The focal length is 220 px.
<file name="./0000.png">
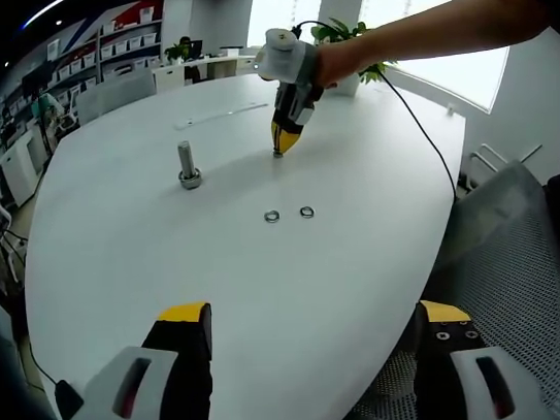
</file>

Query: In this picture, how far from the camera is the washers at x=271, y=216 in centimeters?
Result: 27.0
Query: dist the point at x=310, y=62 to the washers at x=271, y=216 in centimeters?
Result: 21.0
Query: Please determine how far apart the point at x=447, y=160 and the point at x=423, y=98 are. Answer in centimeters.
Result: 136.3
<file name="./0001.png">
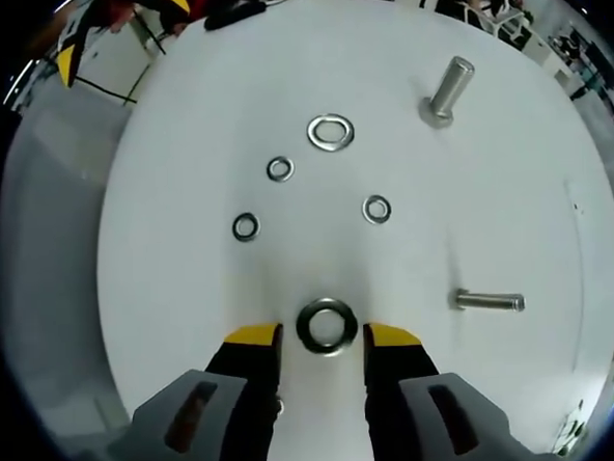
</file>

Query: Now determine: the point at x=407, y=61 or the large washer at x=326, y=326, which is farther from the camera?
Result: point at x=407, y=61
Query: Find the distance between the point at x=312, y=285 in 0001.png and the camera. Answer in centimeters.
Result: 12.7
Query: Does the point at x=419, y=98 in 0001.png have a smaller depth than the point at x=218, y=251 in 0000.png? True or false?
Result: true
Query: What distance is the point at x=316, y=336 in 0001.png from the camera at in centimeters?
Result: 12.0
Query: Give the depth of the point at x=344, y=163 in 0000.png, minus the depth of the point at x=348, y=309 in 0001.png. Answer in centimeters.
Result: 25.5
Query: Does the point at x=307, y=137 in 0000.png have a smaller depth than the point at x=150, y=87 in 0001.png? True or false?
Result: false
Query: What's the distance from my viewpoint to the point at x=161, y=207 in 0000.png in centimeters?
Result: 27.0
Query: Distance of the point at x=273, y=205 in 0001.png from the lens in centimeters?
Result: 14.0
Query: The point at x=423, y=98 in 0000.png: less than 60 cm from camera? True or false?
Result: false
